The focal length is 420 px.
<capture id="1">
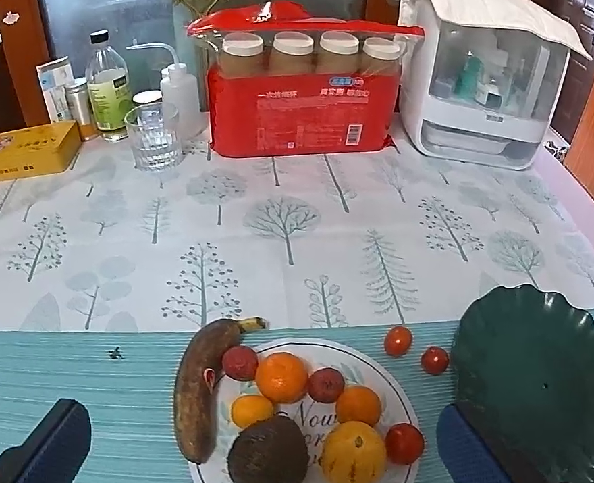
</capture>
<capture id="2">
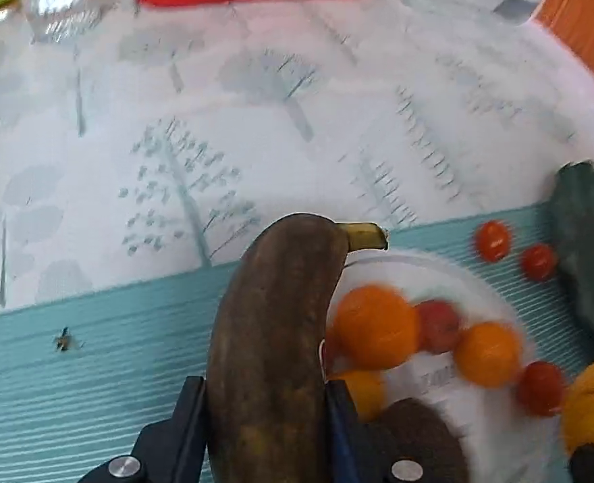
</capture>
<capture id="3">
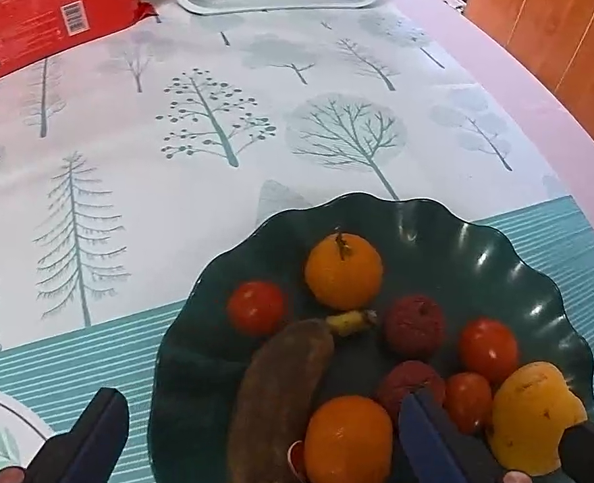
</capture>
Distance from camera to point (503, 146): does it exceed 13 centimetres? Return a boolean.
true
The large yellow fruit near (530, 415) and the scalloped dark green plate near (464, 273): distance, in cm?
9.7
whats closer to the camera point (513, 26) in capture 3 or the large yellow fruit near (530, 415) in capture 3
large yellow fruit near (530, 415) in capture 3
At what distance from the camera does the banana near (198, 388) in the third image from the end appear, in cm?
32.3
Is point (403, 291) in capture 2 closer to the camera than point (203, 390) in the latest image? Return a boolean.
false
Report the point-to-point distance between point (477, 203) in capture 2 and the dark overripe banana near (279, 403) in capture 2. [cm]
26.6
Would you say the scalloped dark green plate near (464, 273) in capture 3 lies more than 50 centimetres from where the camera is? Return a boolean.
false
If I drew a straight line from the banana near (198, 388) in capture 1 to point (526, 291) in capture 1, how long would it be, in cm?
37.7
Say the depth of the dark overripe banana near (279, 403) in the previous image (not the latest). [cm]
9.4
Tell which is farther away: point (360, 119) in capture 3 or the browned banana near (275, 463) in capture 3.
point (360, 119) in capture 3
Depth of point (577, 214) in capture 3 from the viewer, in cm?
29.3
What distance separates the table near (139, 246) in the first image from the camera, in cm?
48.2
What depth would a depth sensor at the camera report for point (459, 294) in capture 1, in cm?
45.8
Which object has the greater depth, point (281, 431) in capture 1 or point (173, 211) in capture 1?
point (173, 211) in capture 1
